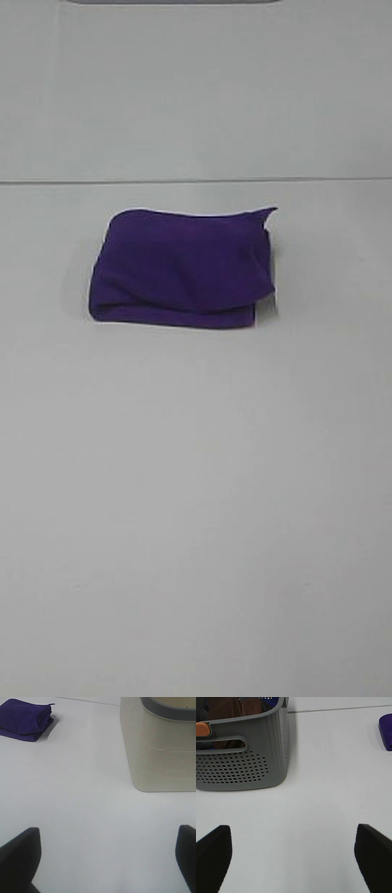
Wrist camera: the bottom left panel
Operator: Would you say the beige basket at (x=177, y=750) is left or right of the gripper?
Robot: Right, no doubt.
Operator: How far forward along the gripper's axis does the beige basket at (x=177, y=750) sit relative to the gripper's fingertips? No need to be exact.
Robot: Looks like 23cm.
